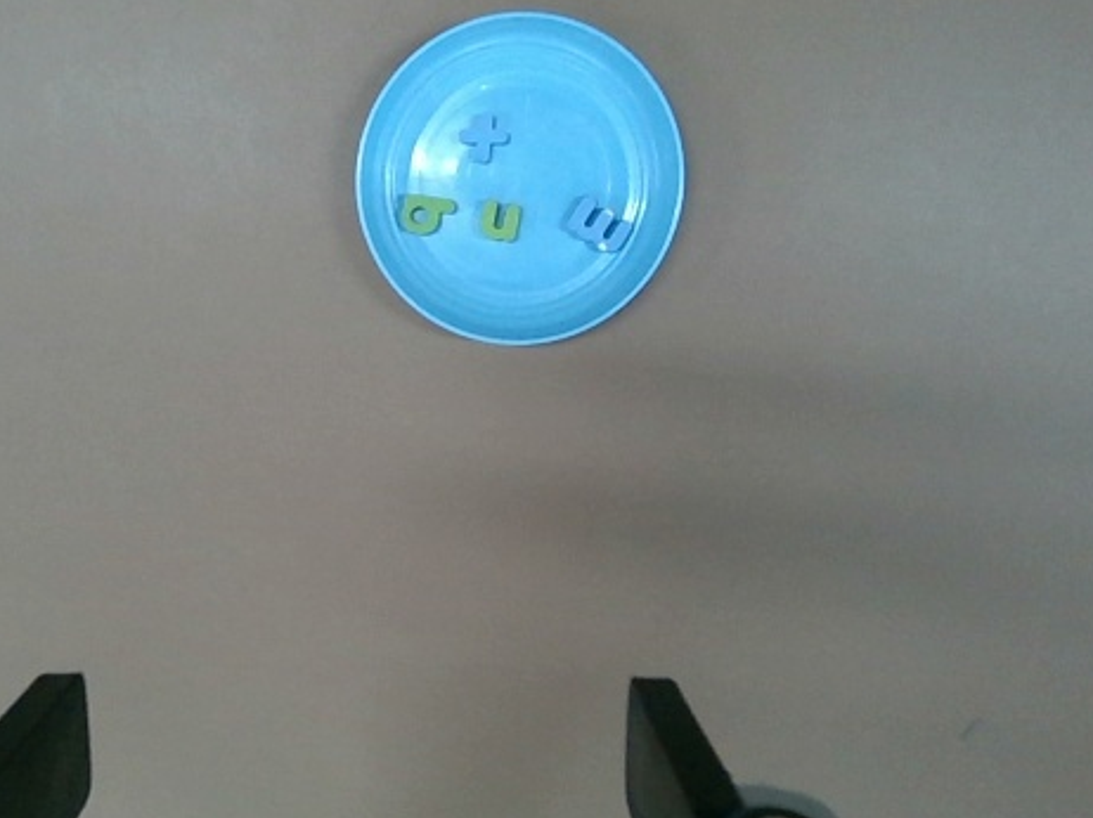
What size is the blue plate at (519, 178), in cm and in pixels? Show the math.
Actual size ≈ 19.9 cm
Edges: (520, 13), (520, 343)
Apparent size = 343 - 13 = 330 px
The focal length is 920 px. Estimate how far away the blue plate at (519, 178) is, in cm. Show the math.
Depth = focal length · actual size / apparent size = 920 · 19.9 / 330 = 55.5 cm
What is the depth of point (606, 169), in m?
0.574
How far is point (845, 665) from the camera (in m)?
0.630
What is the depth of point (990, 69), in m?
0.560
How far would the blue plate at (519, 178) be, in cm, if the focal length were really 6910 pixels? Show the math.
Depth = focal length · actual size / apparent size = 6910 · 19.9 / 330 = 416.7 cm
